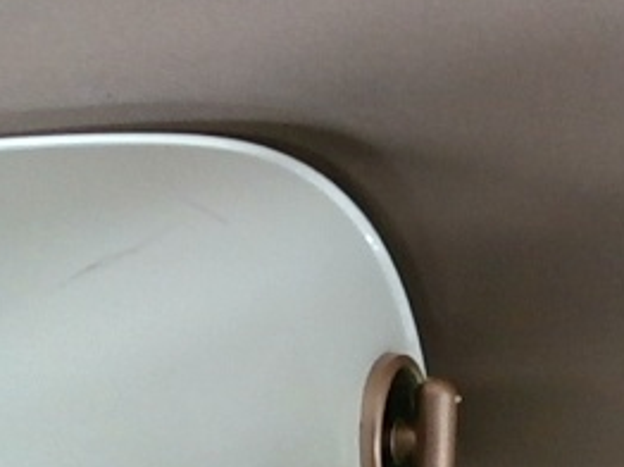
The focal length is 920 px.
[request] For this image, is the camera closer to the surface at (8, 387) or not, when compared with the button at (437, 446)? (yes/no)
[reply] Yes.
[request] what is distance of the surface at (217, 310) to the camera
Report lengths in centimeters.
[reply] 16.6 cm.
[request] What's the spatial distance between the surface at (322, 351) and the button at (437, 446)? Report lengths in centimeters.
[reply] 4.0 cm.
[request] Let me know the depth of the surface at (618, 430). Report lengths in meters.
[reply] 0.230 m.
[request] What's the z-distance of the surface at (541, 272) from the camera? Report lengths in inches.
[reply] 8.8 in.
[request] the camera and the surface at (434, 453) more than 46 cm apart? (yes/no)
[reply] No.
